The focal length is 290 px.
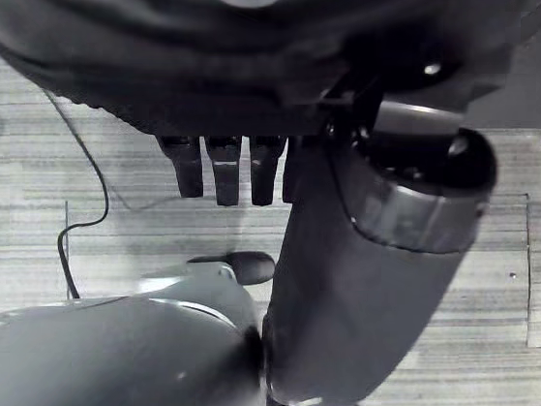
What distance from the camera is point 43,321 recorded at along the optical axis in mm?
105

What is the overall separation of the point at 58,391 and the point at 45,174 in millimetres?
699

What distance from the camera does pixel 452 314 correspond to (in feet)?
1.950

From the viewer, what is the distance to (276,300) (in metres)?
0.090

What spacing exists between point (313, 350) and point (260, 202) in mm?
99

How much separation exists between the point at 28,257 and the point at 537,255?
3.529ft

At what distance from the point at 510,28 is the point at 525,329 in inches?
31.29

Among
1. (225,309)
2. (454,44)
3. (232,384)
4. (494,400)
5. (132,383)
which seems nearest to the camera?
(454,44)

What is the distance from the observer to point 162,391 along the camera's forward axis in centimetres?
8.7

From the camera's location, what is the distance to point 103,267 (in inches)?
23.98

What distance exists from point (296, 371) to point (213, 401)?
0.118ft

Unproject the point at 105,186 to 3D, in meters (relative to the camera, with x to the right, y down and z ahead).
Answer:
(-0.349, -0.033, 0.617)

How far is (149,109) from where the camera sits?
0.213 feet

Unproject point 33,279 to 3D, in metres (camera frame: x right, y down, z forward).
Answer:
(-0.507, 0.164, 0.609)

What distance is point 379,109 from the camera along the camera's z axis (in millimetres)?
51

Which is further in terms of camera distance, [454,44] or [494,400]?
[494,400]

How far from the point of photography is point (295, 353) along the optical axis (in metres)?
0.085

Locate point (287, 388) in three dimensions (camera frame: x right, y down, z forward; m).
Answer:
(0.006, 0.064, 0.096)

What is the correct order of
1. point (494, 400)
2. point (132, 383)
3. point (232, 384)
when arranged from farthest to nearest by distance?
1. point (494, 400)
2. point (232, 384)
3. point (132, 383)

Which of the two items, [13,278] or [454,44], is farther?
[13,278]

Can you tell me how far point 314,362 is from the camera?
0.275ft

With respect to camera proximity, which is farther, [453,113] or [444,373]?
[444,373]

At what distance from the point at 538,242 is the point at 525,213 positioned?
2.64 inches
